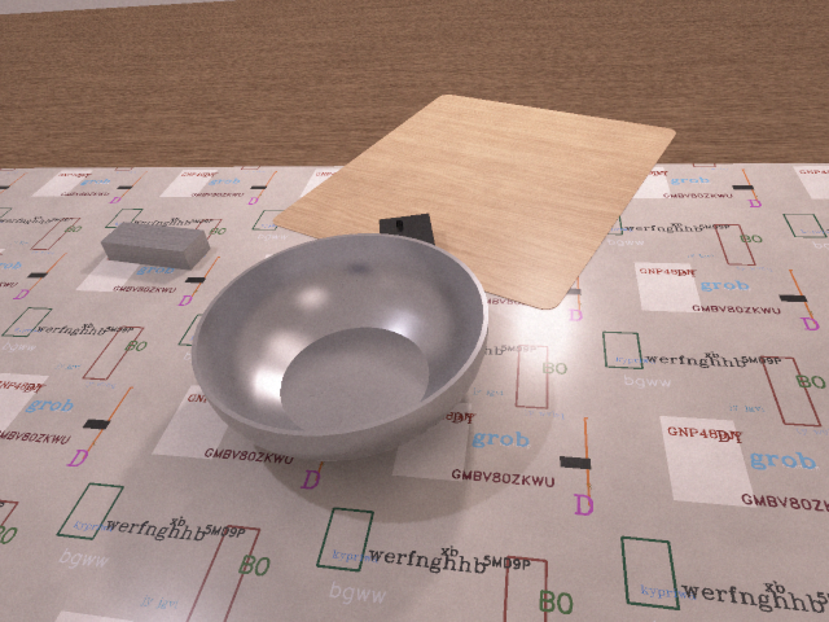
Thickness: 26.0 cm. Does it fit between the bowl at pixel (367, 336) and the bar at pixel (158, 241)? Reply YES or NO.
NO.

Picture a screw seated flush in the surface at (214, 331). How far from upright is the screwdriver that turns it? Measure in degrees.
82

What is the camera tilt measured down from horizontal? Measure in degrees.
41

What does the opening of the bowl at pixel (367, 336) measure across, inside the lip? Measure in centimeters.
18.0

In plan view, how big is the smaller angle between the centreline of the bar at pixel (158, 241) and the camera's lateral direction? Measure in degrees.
17

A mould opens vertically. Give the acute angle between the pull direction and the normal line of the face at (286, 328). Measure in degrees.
38

